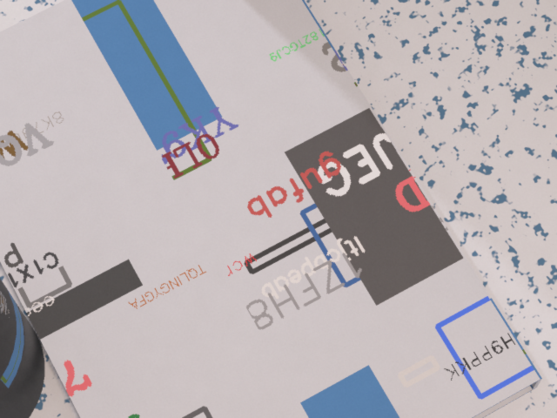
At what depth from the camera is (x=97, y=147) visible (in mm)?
564

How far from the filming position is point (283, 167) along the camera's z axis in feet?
1.835

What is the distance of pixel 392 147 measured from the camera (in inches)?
22.08

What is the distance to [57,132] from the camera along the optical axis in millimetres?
566

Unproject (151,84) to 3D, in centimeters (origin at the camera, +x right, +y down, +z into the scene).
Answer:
(-4.8, -4.7, 57.2)

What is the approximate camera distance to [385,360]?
0.533 metres

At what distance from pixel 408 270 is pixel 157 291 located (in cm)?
9.1

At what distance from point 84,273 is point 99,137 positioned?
0.054m

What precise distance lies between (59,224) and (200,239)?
52mm

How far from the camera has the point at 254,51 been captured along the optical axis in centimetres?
57.6

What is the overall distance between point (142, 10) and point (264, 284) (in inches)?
4.75

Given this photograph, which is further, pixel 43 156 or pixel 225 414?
pixel 43 156

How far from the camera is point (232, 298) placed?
0.542 metres

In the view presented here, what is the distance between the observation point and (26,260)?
0.549 meters

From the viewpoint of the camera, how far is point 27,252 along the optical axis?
0.550 meters

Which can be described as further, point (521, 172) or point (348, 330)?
point (521, 172)

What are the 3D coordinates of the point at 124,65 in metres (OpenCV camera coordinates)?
(-0.059, -0.055, 0.575)

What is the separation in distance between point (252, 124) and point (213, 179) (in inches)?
1.03

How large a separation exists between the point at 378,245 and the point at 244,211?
0.051m

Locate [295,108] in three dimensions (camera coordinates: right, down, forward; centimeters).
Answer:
(0.6, -3.8, 56.7)
